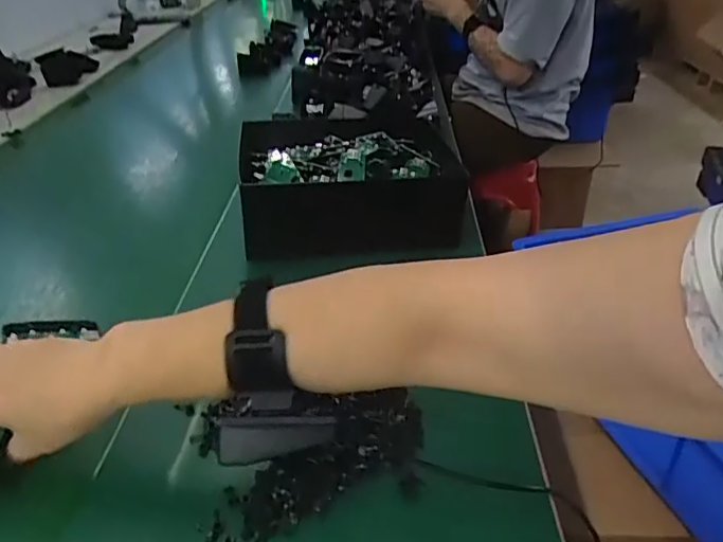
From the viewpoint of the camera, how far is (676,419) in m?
0.263

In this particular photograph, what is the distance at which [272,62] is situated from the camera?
3.745ft

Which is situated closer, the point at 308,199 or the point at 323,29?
the point at 308,199

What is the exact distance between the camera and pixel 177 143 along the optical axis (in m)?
1.726

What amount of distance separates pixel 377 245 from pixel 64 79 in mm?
757

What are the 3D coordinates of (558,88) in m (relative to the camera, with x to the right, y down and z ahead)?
(0.392, -0.364, 1.173)

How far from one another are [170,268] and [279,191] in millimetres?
1106

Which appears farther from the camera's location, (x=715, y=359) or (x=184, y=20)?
(x=184, y=20)

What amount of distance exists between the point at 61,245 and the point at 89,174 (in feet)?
0.730

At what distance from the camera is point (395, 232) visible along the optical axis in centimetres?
59.3

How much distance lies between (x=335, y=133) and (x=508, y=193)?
0.784m

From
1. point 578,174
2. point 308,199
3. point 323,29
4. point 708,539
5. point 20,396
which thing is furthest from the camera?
point 578,174

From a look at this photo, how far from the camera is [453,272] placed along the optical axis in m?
0.320

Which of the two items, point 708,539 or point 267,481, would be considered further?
point 708,539

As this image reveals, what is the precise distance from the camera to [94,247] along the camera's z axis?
1.639 meters

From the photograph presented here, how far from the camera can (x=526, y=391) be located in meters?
0.297

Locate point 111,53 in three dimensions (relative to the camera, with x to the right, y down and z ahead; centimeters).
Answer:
(-51.6, -44.9, 121.7)

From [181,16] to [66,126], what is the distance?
378 millimetres

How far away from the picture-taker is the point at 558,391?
283 mm

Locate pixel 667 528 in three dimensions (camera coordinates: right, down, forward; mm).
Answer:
(356, 300, 686)

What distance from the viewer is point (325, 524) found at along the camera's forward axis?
14.18 inches

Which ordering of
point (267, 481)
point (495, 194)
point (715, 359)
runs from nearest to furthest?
1. point (715, 359)
2. point (267, 481)
3. point (495, 194)

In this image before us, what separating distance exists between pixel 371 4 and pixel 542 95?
443mm
